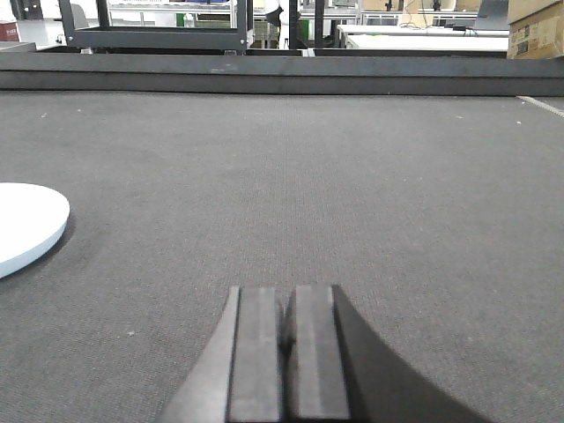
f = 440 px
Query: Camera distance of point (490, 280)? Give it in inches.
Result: Around 14.6 inches.
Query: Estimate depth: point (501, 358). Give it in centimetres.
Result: Around 29.3 centimetres.
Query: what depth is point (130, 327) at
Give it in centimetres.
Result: Somewhere near 31.1 centimetres.
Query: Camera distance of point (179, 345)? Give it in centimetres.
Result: I'd say 29.5 centimetres.
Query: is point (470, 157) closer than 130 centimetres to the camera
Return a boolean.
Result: true
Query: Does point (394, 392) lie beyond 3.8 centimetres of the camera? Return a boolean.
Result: true
